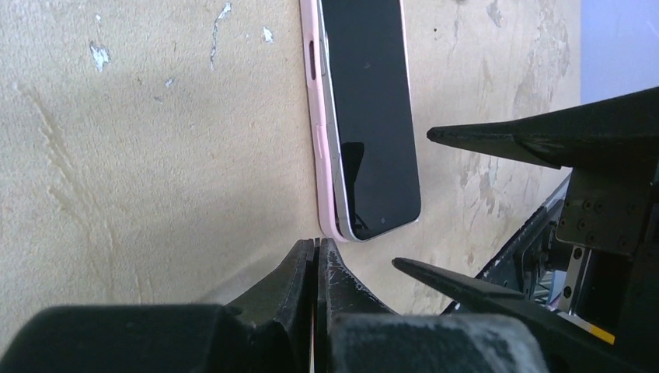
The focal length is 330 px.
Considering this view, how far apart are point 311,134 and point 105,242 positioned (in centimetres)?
10.5

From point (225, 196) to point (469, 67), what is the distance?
249 mm

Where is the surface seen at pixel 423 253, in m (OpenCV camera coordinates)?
(0.071, 0.051, 0.264)

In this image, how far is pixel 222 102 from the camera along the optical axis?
14.4 centimetres

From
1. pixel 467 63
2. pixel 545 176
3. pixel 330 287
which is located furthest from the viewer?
pixel 545 176

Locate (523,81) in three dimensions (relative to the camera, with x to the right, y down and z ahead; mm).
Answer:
(221, -127, 388)

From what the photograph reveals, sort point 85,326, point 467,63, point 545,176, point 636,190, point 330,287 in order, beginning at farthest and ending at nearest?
point 545,176 > point 467,63 > point 636,190 > point 330,287 > point 85,326

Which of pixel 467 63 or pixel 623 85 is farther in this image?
pixel 623 85

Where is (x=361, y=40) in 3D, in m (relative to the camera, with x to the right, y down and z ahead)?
(0.015, -0.080, 0.179)

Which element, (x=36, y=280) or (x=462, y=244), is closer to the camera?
(x=36, y=280)

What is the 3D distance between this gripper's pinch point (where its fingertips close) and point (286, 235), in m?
0.03

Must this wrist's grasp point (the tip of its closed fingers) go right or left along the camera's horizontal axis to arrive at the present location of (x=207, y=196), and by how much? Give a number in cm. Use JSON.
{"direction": "left", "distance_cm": 4.7}

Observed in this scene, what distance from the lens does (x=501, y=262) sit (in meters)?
0.37

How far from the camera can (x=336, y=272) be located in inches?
3.93

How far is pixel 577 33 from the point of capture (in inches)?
21.28

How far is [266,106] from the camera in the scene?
15.9 centimetres

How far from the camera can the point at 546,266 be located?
1.449ft

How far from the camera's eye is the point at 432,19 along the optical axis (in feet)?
0.82

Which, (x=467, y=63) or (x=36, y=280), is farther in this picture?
(x=467, y=63)

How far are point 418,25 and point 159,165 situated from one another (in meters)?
0.20

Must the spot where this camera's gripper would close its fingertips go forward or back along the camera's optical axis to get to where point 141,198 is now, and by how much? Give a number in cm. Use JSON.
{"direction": "back", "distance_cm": 2.3}

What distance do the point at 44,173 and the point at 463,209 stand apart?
29.1 cm

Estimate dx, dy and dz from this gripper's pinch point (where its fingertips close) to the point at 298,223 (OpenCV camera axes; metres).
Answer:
(-0.011, -0.007, 0.029)

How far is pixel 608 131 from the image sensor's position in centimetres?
11.9

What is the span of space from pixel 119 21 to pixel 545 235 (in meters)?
0.49

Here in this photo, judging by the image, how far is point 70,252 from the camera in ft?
0.37

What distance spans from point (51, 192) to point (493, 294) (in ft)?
0.55
